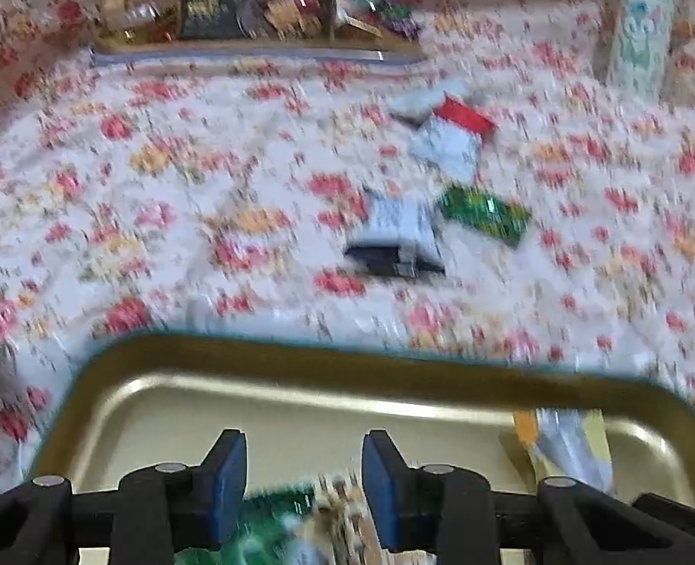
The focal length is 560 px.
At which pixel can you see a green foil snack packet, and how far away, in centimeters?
(262, 541), 18.7 centimeters

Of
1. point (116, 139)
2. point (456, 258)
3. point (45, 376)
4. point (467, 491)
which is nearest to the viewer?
point (467, 491)

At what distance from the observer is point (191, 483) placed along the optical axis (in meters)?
0.102

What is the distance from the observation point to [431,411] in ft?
0.875

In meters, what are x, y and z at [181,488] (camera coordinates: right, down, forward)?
(-0.032, 0.040, 0.099)

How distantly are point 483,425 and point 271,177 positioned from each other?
20.2 cm

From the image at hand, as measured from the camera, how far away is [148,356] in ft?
0.846

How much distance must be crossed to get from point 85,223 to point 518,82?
15.63 inches

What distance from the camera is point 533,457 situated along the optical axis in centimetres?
24.6

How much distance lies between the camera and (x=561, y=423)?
257 mm

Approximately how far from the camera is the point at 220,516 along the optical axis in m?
0.098

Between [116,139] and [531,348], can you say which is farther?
[116,139]

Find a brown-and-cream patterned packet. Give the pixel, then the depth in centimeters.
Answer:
(351, 537), 20.9 centimeters

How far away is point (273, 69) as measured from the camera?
0.454m

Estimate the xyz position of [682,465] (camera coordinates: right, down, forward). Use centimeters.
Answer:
(18.0, 9.4, 24.7)

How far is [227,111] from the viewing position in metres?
0.415

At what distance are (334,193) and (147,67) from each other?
239 mm

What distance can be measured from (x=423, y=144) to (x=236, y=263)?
0.165 metres

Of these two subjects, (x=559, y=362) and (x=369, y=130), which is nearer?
(x=559, y=362)
